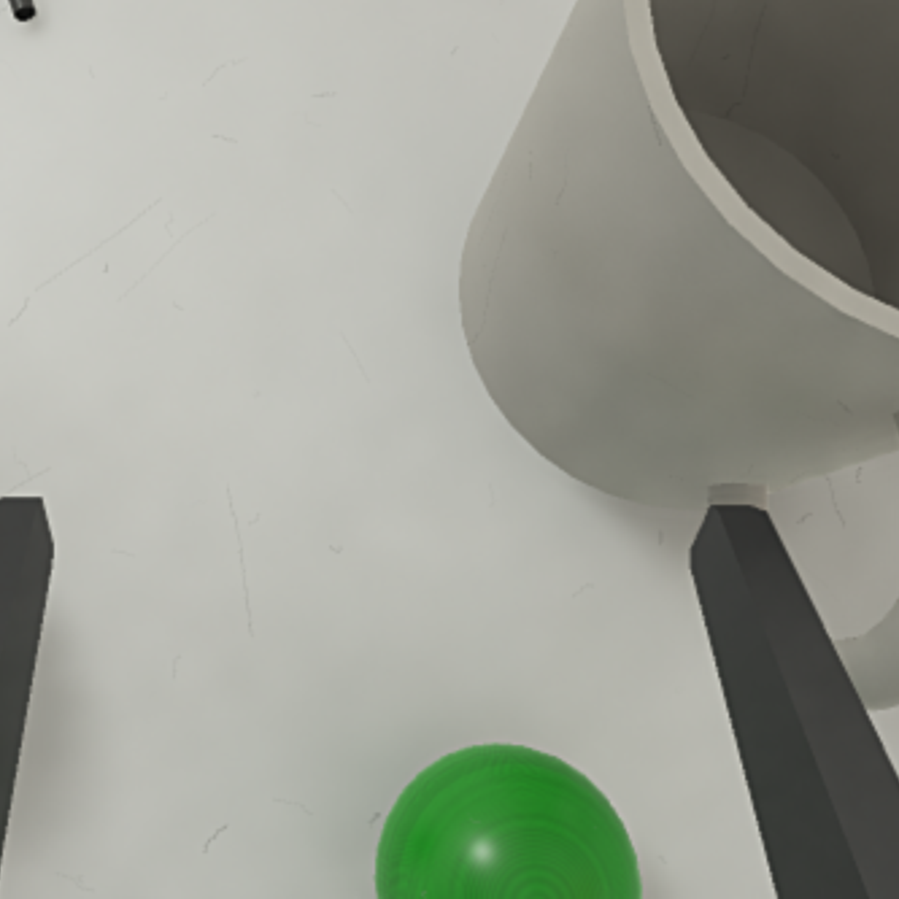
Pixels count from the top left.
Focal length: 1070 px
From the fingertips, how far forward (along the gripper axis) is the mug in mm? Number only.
104

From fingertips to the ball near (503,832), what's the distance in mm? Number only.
65

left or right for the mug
right

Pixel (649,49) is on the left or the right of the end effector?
right

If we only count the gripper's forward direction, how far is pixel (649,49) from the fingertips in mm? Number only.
37

